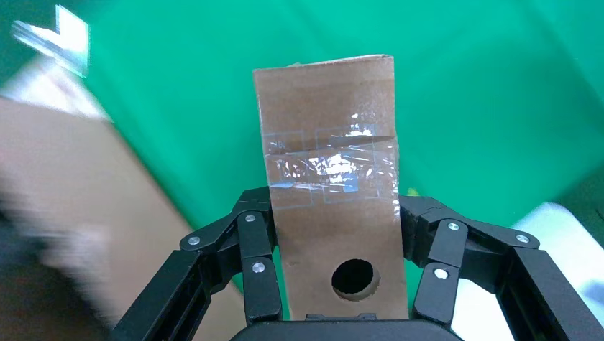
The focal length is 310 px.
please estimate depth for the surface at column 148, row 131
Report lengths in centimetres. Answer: 42.3
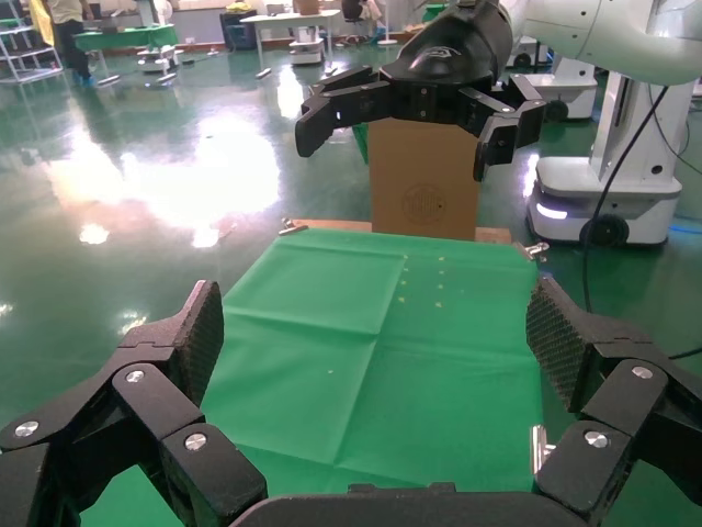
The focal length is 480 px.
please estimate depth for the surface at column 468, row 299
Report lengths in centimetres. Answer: 90.3
